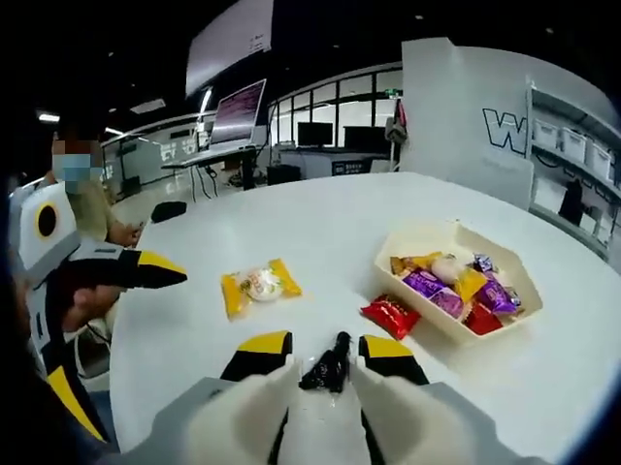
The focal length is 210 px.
Question: Check which of the point at (325, 289) and the point at (264, 332) is farther from the camera.
Answer: the point at (325, 289)

Question: Where along the depth axis is the point at (280, 240), counting from the camera? A rough figure will do.
Answer: approx. 0.29 meters

Question: Tell me which of the point at (369, 402) and the point at (167, 317) is more distant from the lens.
Answer: the point at (167, 317)

Question: Find the depth of the point at (393, 283). A rough figure will do.
Answer: approx. 0.17 meters

Question: distance from camera to the point at (275, 334)? A rough figure will do.
Answer: approx. 0.10 meters

